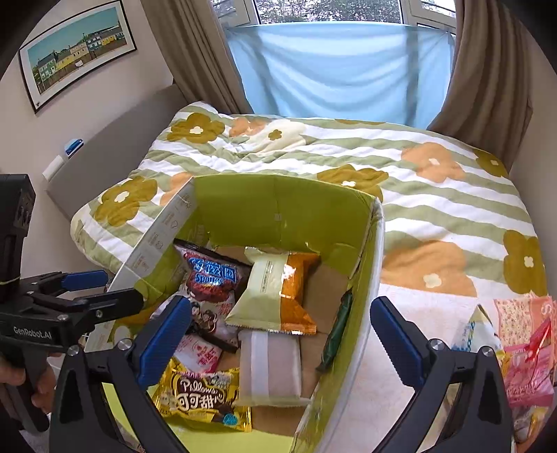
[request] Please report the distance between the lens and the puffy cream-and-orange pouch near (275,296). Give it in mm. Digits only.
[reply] 220
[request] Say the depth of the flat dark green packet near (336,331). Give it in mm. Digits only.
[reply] 181
